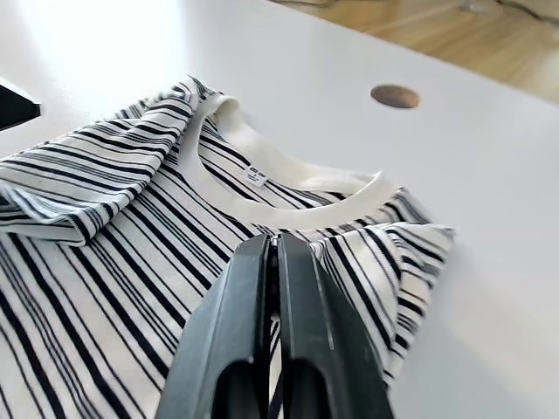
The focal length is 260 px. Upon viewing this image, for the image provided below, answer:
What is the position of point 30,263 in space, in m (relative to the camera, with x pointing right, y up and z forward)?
(-0.135, -0.022, 0.143)

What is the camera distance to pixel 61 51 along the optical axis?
1.039ft

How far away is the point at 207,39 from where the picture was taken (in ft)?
1.140

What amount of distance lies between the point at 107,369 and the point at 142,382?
0.017m

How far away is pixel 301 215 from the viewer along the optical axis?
0.170 metres

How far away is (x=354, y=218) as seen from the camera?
0.164 metres

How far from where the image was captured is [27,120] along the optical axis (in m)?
0.142

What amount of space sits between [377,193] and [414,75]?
22.5cm

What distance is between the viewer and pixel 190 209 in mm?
170

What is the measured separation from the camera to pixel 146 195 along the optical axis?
17.3cm

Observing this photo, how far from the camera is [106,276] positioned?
14.2cm

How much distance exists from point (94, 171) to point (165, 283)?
9.3cm

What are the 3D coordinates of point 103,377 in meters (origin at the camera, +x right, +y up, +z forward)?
(-0.077, -0.068, 0.117)

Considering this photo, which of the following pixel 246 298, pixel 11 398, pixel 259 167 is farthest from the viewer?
pixel 259 167

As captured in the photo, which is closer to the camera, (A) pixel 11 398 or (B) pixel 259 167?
(A) pixel 11 398

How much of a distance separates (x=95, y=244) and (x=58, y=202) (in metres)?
0.035

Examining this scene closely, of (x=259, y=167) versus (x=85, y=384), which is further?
(x=259, y=167)

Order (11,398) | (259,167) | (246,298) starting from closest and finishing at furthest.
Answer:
(246,298) < (11,398) < (259,167)

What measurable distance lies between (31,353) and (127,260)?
0.184 feet

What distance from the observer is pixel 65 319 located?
13.0 cm

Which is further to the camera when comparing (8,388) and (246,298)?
(8,388)

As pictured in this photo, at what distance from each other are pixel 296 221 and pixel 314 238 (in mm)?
18

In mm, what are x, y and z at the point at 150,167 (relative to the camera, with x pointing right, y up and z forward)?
(-85, 37, 178)
